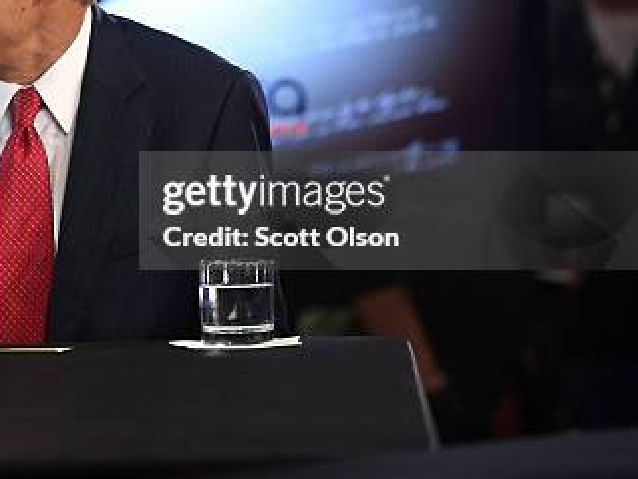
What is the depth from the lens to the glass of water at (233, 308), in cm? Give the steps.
Edges: (236, 260), (236, 345)
Actual span parallel to the image plane ≈ 9.0 cm
Span in the image = 345 - 260 = 85 px
Focal length ≈ 4410 px
Depth = focal length · actual span / span in the image = 4410 · 9.0 / 85 = 466.9 cm
